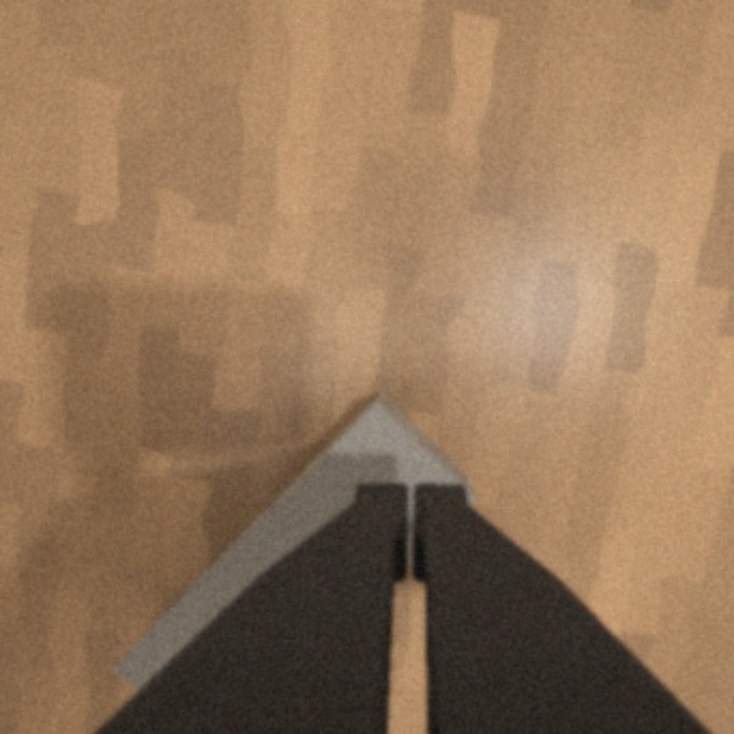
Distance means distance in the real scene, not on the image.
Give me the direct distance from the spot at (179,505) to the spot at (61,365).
5.6 cm.
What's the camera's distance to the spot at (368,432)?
12.9 cm.
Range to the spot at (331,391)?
15.0 cm.
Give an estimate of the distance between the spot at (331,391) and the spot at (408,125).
8.1 cm.
